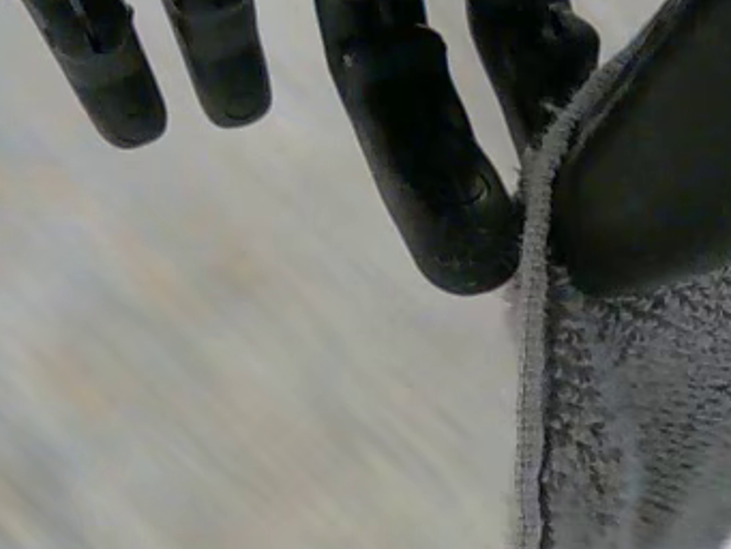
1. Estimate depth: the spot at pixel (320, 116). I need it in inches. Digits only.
25.9
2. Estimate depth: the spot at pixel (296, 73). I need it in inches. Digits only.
26.1
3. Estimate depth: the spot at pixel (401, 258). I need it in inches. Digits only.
25.3
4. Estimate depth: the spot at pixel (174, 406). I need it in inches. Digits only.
24.8
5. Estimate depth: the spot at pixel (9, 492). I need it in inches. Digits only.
24.6
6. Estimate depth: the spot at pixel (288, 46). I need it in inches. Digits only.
26.2
